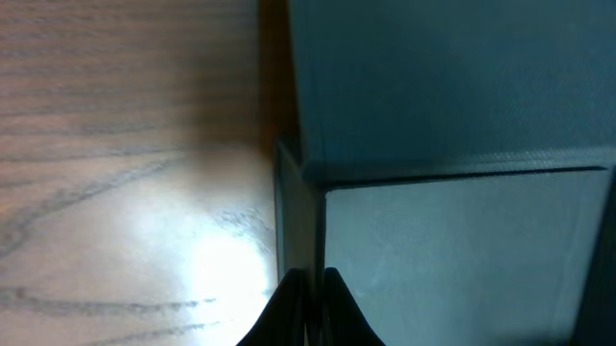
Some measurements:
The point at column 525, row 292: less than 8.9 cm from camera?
No.
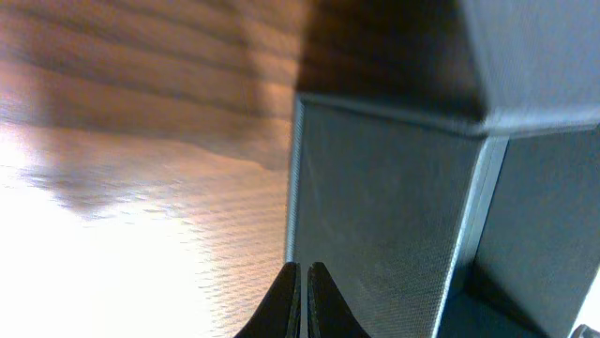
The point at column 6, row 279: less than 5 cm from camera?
No.
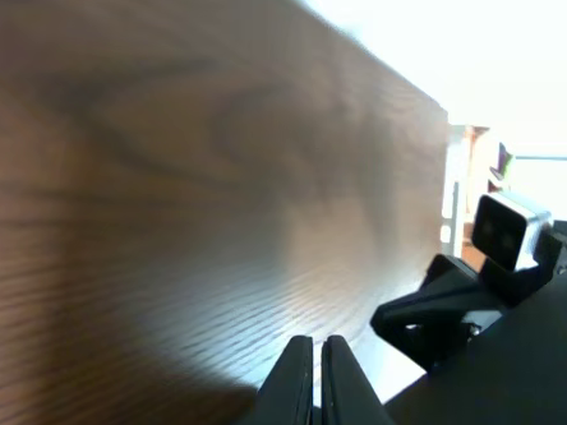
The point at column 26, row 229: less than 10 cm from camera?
No.
